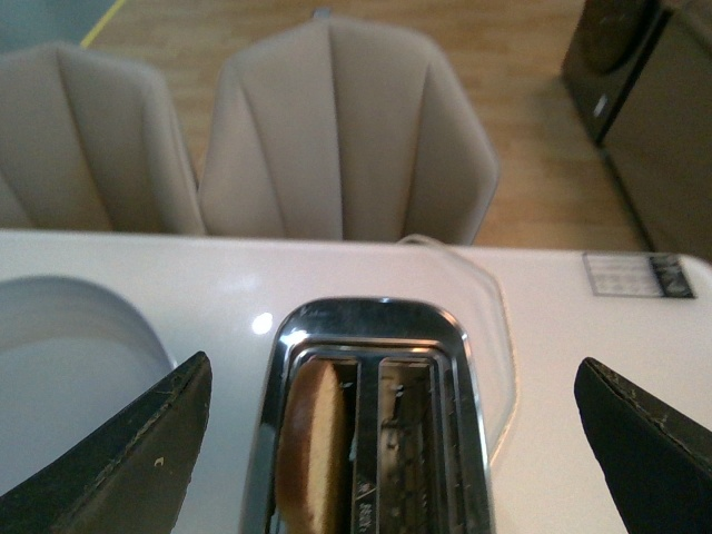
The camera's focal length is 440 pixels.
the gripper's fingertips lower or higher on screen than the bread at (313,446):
higher
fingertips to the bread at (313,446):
18 cm
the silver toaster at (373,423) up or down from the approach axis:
down
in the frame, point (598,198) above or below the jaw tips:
above
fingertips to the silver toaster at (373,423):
22 cm
